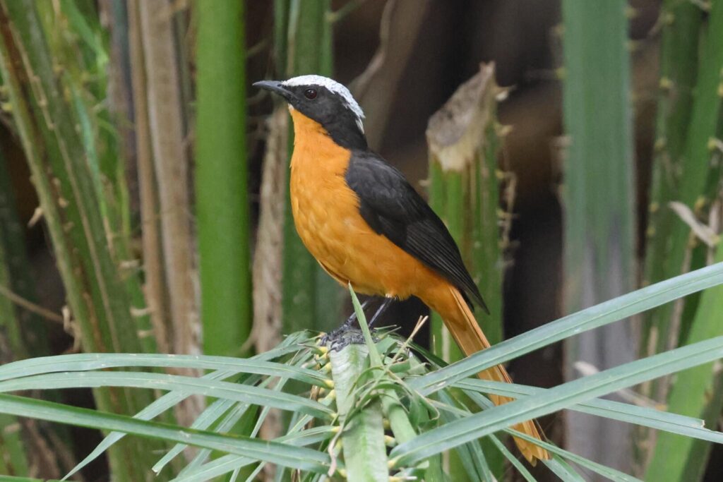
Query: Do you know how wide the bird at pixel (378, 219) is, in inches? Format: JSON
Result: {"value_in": 2.0}
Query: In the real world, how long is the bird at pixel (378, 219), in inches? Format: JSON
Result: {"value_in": 7.7}
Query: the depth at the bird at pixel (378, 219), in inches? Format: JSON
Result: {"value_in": 20.2}
